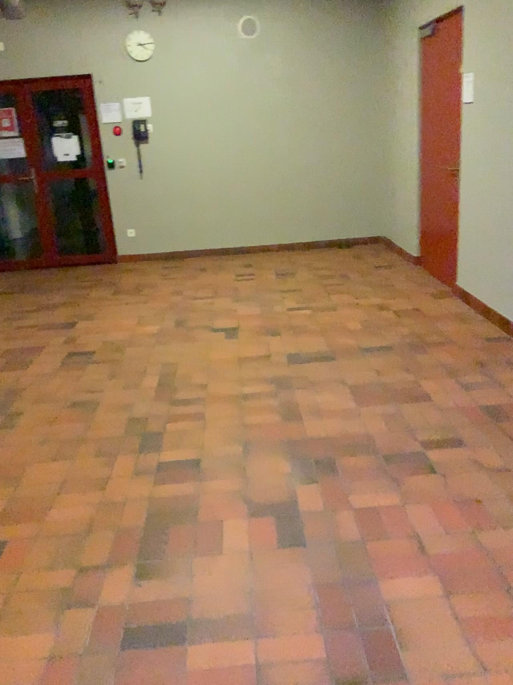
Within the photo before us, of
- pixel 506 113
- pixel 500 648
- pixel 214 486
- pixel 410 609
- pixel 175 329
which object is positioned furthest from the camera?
pixel 175 329

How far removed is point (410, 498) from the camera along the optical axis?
255 centimetres

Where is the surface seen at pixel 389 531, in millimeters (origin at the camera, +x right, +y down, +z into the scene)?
(484, 688, 2350)

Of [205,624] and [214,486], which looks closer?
[205,624]

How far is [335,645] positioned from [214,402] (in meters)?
1.84

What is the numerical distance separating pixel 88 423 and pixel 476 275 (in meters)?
3.02

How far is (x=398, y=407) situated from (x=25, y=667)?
6.93 feet

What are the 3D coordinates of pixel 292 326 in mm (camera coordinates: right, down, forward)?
(270, -117, 4739)

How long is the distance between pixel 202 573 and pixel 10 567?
0.71 metres

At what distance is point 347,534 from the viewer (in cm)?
236

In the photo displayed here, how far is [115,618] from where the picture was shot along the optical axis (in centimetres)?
204

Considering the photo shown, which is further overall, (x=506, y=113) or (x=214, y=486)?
(x=506, y=113)

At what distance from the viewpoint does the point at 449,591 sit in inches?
80.2

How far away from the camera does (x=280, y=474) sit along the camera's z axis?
9.17ft

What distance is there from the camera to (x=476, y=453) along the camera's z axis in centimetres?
285

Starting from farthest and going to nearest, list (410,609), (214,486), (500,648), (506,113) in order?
(506,113) → (214,486) → (410,609) → (500,648)

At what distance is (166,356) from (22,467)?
4.84 feet

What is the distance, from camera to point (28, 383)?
157 inches

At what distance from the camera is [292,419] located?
3.29 m

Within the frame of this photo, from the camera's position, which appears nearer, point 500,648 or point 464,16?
point 500,648

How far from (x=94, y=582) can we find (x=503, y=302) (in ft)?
10.7

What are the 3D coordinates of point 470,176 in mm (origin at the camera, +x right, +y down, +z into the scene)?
(1609, -1250, 4788)

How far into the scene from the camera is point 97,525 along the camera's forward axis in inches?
99.3
